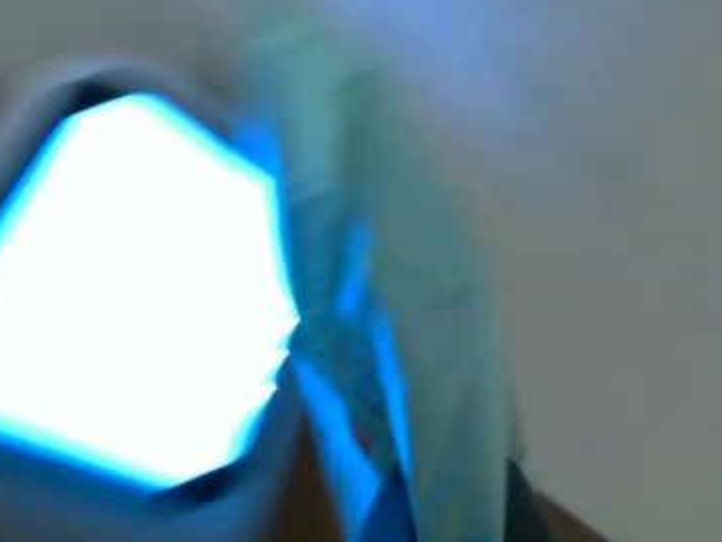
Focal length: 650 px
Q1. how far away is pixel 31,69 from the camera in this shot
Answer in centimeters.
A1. Close to 22 cm.

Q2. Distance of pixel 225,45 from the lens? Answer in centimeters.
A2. Around 20 cm.

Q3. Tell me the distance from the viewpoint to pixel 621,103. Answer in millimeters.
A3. Somewhere near 189 mm.

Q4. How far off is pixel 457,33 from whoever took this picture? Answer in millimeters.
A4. Approximately 188 mm.

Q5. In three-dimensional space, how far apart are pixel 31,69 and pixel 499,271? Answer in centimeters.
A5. About 17 cm apart.

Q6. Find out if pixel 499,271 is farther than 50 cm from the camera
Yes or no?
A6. no

